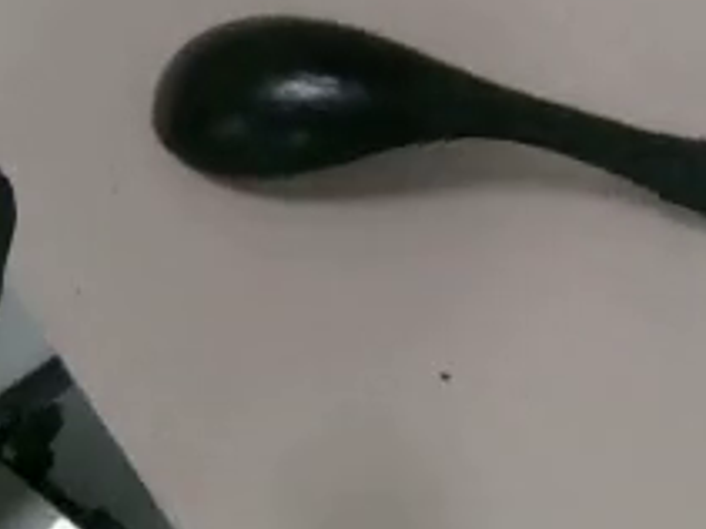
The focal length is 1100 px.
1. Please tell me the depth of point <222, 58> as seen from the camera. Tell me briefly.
That's 23.0cm.
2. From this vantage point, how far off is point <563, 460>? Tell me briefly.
Close to 22.0cm.
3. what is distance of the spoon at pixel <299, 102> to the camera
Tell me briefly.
Approximately 22.5cm.
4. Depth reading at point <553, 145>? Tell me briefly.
It's roughly 23.2cm from the lens.
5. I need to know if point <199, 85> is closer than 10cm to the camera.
nope
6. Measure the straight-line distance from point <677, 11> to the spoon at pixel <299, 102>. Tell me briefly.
It comes to 9.3cm.
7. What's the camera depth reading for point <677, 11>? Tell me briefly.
I'd estimate 24.8cm.
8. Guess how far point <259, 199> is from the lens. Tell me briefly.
The camera is 23.8cm from point <259, 199>.
